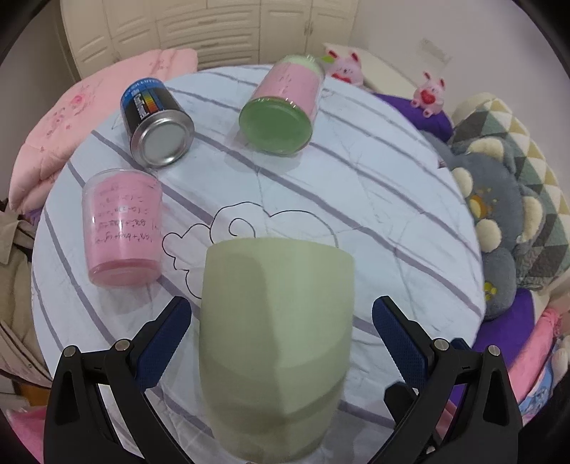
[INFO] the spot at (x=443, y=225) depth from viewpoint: 7 in
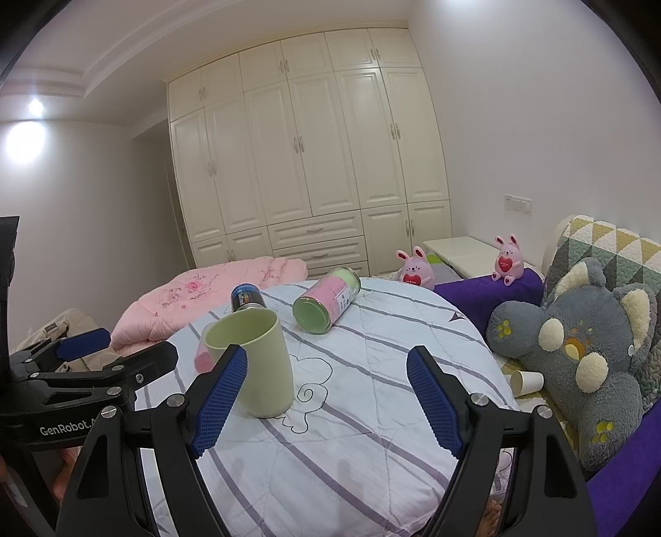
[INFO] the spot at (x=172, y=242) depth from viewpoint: 128 in
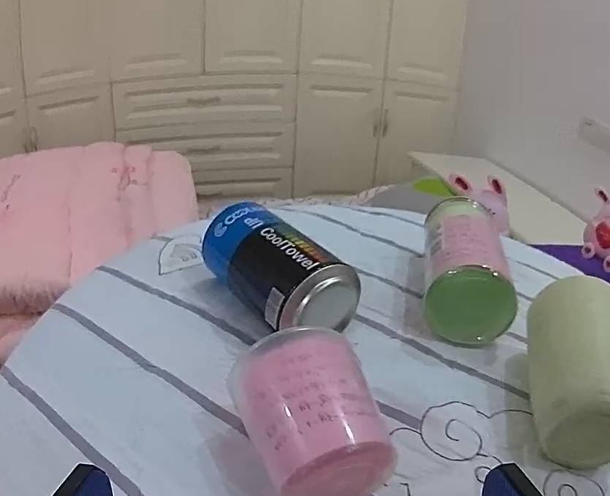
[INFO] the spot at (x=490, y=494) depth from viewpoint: 4 in
